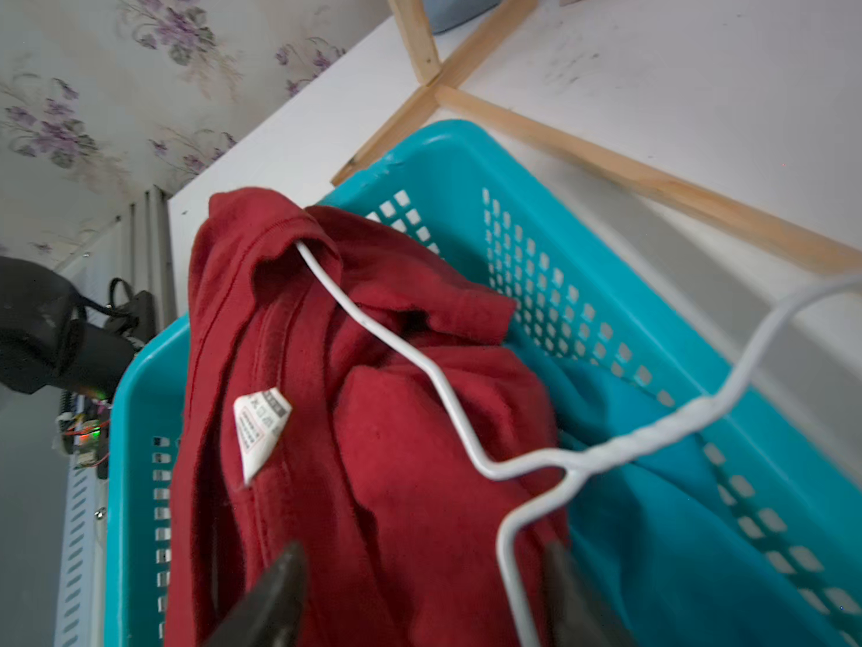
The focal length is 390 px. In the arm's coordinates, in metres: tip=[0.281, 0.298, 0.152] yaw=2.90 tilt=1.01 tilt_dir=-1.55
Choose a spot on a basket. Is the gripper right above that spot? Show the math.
Basket: pixel (451, 191)
Spot straight below the gripper: (434, 566)
Offset right in the picture ≈ -0.006 m, after correcting for the viewing angle (in raw pixels, the point is right of the landing spot)
Offset up in the picture ≈ 0.182 m
Picture right, in the arm's axes = (cos(yaw), sin(yaw)) = (cos(2.90), sin(2.90)) = (-0.971, 0.239)
Picture up, in the arm's axes = (-sin(yaw), cos(yaw)) = (-0.239, -0.971)
Move = offset right × picture right + offset up × picture up = -0.006 × (-0.971, 0.239) + 0.182 × (-0.239, -0.971) = (-0.038, -0.178) m
New position = tip + move = (0.281, 0.298) + (-0.038, -0.178) = (0.243, 0.120) m
Distance to move = √((-0.038)² + (-0.178)²) = 0.182 m
Lined up (within 0.02 m)? 0.182 ≥ 0.02, so no
